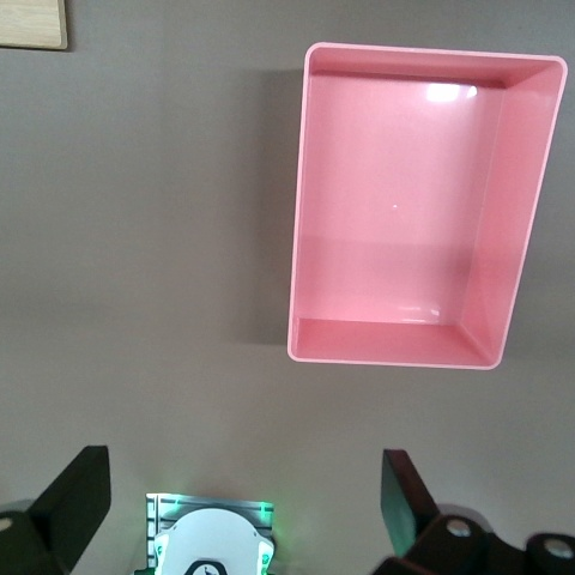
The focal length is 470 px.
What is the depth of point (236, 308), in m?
0.603
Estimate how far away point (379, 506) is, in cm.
70.6
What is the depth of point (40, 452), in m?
0.681
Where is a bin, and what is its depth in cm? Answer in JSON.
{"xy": [423, 204], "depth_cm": 55.4}
